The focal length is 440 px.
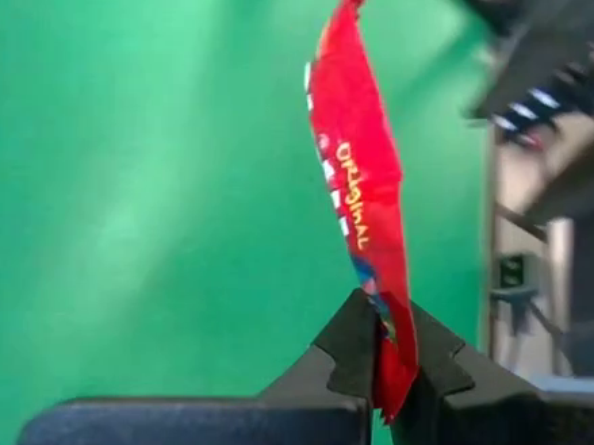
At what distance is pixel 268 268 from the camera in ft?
1.097

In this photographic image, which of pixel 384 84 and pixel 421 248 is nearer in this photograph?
pixel 421 248

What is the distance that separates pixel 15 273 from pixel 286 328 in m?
0.171

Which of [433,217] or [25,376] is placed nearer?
[25,376]

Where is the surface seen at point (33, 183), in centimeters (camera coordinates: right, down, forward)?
(-15.6, -2.3, 27.5)

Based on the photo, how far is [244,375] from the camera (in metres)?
0.300

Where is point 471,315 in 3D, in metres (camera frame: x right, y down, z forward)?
(0.180, 0.096, 0.432)

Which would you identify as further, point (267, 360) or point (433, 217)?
point (433, 217)

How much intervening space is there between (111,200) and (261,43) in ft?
0.669

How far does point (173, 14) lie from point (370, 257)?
35.5 cm

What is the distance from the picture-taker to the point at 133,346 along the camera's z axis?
0.272m

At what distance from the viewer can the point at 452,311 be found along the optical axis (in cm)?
42.0

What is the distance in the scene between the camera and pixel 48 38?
0.308 metres

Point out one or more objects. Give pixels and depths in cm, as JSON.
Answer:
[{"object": "red candy packet", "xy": [363, 218], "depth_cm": 7.7}]

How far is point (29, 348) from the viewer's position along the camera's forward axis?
0.248 m

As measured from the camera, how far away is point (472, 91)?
1.872ft

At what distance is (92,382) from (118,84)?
199mm

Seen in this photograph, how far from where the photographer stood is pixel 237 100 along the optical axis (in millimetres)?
370
